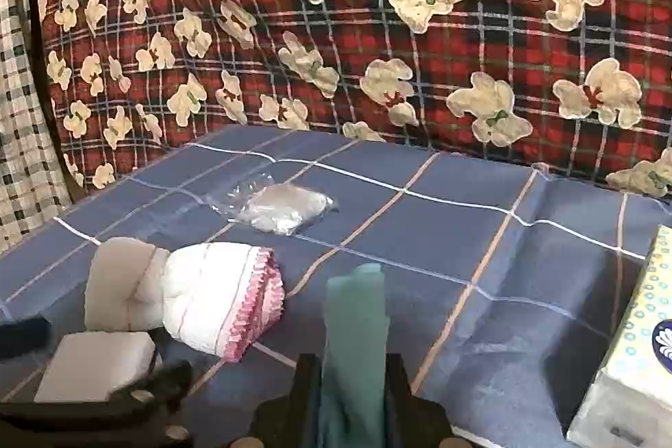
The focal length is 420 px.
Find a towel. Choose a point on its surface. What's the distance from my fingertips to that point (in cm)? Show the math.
Where the fingertips would meet: pixel (349, 374), depth ≈ 12.9 cm
Towel: pixel (216, 294), depth ≈ 19.3 cm
Forward = object depth - fingertip depth = 19.3 - 12.9 = 6.4 cm
Right of the fingertips ≈ -6.2 cm
Down from the fingertips ≈ -1.9 cm
Distance = √(forward² + right² + down²) = √(6.4² + (-6.2)² + (-1.9)²) = 9.1 cm
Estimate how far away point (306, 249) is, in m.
0.274
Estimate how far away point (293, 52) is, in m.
0.404
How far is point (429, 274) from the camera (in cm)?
24.4
